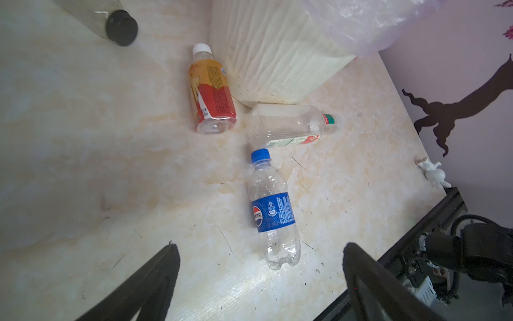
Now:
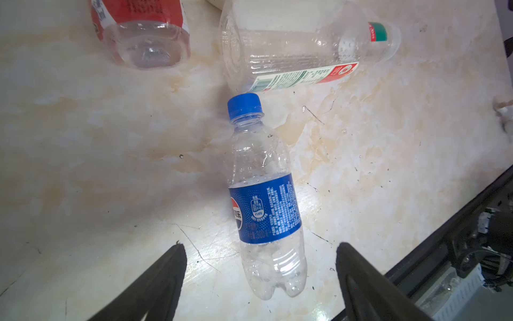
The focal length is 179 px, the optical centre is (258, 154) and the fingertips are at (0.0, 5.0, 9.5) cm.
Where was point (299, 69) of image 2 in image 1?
[290, 137]
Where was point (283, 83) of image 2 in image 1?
[281, 144]
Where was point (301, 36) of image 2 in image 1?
[290, 120]
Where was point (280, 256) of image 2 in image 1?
[286, 241]
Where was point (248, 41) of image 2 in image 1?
[265, 122]
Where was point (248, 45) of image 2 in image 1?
[265, 124]
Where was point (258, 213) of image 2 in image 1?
[272, 211]
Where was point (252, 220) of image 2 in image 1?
[269, 216]
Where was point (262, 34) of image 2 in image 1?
[271, 118]
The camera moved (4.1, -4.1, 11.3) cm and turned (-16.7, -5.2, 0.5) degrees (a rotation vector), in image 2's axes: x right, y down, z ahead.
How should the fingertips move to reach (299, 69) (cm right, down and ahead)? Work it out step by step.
Same point in image 1: (290, 137)
Lens distortion: small
Without the rotation = (290, 137) rotated by (16.7, 5.2, -0.5) degrees = (310, 80)
Disparity in x = 310 - 299 = 11 px
Pixels from centre = 310 - 258 = 52 px
Depth = (focal length · move right - pixels from centre · move ahead) / disparity = (179 · 4.1 - 52 · 11.3) / 11 = (733.9 - 587.6) / 11 = 146.3 / 11 = 13.3 cm
Right of the camera ≈ 3.1 cm
Down from the camera ≈ -5.9 cm
From the fingertips = (right, down, depth) - fingertips = (3.1, -5.9, 13.3) - (0.0, 5.0, 9.5) = (3.1, -10.9, 3.8) cm
If I closed now, would that point be between the fingertips? no
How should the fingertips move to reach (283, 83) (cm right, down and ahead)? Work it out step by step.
Same point in image 1: (281, 144)
Lens distortion: small
Without the rotation = (281, 144) rotated by (16.7, 5.2, -0.5) degrees = (300, 88)
Disparity in x = 300 - 283 = 17 px
Pixels from centre = 300 - 258 = 42 px
Depth = (focal length · move right - pixels from centre · move ahead) / disparity = (179 · 4.1 - 42 · 11.3) / 17 = (733.9 - 474.6) / 17 = 259.3 / 17 = 15.3 cm
Right of the camera ≈ 2.1 cm
Down from the camera ≈ -5.6 cm
From the fingertips = (right, down, depth) - fingertips = (2.1, -5.6, 15.3) - (0.0, 5.0, 9.5) = (2.1, -10.6, 5.8) cm
If I closed now, would that point be between the fingertips? no
